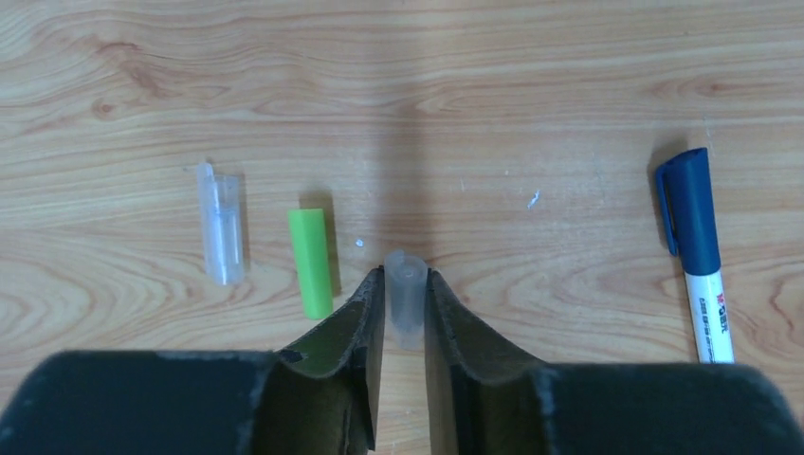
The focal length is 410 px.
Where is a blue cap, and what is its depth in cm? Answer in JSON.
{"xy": [682, 174], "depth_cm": 12.6}
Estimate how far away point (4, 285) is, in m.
0.172
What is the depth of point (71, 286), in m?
0.169
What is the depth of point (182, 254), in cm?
16.0
